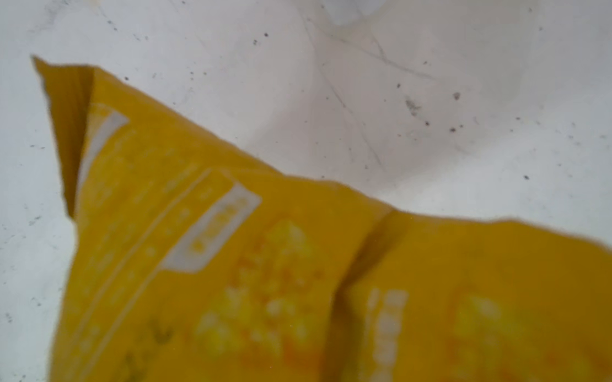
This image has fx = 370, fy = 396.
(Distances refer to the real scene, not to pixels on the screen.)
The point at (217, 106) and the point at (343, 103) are 61 millimeters apart.
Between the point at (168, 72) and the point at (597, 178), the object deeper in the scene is the point at (168, 72).
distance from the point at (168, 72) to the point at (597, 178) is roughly 188 millimeters
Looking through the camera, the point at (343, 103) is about 163 millimeters away.
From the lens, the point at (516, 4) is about 144 millimeters away.
